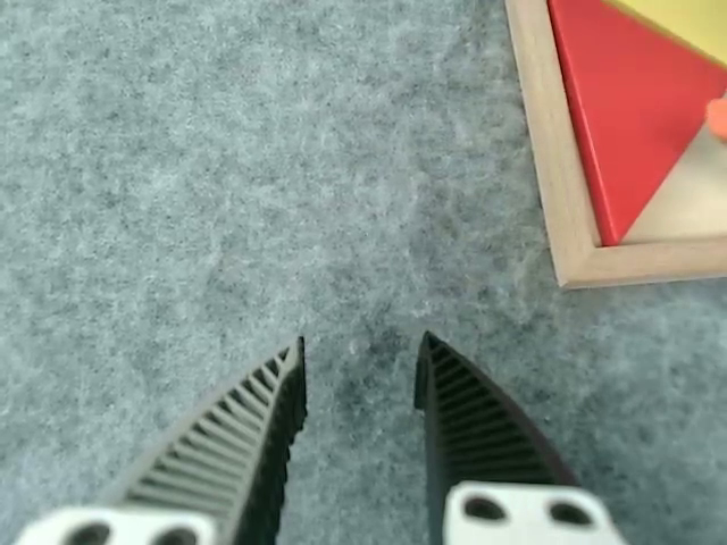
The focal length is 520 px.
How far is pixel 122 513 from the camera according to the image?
7.3cm

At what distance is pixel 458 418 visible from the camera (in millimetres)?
101

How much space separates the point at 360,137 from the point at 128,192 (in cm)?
8.5

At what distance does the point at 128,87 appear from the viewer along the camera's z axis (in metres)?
0.192

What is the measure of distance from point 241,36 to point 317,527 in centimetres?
17.4

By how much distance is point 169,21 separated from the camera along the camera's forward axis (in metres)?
0.195

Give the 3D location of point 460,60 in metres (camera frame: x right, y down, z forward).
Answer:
(0.040, -0.075, 0.189)

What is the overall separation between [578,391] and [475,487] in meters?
0.109

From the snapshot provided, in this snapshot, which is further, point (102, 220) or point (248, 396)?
point (102, 220)

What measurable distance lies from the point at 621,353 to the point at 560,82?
0.308ft

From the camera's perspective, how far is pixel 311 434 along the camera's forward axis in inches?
6.71

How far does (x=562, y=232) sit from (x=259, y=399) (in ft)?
0.378

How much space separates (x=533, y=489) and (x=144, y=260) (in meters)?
0.149

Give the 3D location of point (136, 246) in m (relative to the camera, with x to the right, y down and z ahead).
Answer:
(-0.075, -0.007, 0.182)

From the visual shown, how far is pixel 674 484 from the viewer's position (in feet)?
0.539

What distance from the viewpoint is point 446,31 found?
19.1cm

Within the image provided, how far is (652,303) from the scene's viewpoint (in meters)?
0.171

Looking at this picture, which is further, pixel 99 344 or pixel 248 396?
pixel 99 344

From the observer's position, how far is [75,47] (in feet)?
0.641

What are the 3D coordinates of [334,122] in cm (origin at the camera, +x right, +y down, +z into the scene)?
(-0.6, -5.2, 18.7)
